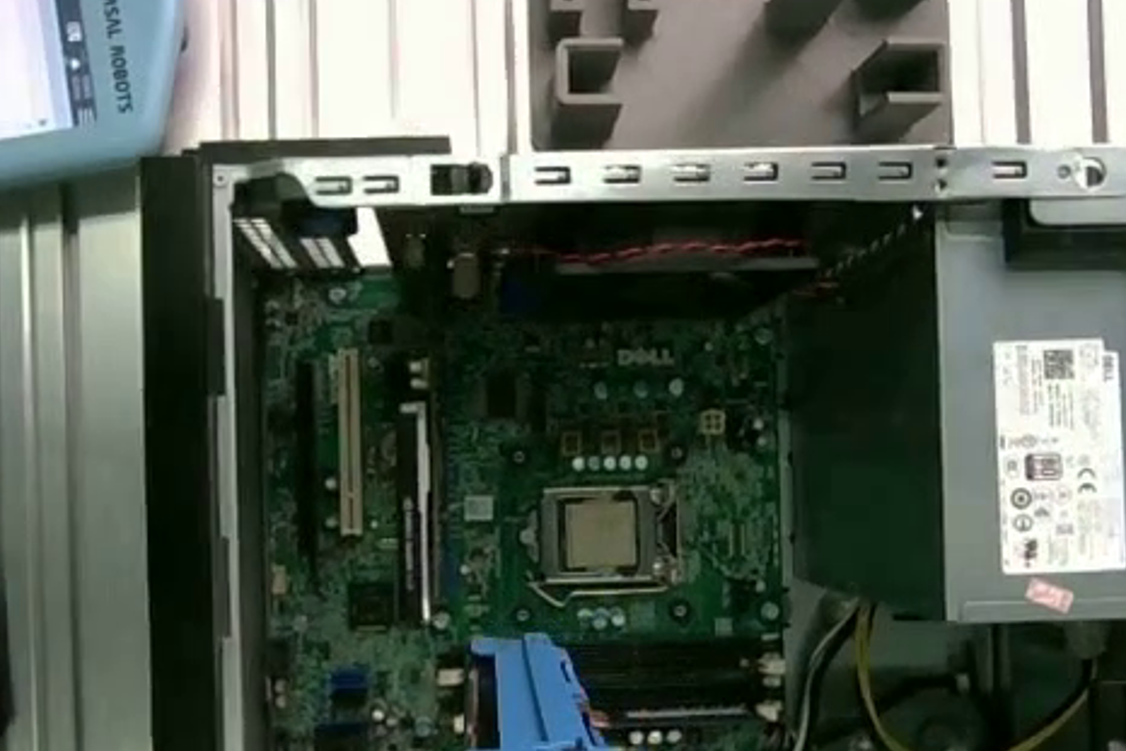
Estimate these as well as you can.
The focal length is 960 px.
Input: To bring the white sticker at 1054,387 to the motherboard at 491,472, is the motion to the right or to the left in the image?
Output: Left
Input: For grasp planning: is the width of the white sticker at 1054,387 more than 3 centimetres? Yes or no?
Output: Yes
